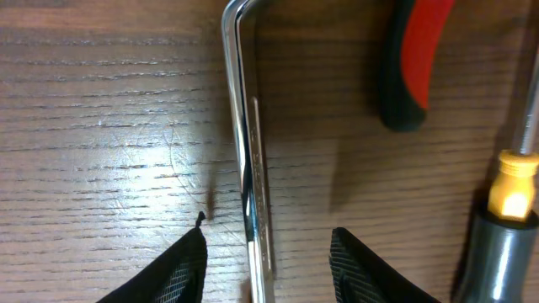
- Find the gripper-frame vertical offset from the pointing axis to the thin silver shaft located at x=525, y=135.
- Moving 3.8 centimetres up aligns it.
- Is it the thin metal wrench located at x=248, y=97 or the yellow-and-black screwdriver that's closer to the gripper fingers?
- That's the thin metal wrench.
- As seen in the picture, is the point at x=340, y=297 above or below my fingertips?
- The point at x=340, y=297 appears below the fingertips in the picture.
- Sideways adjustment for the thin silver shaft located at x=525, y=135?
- 8.6 centimetres to the right to line up with the thin silver shaft located at x=525, y=135.
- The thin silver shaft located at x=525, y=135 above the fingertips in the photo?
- Yes.
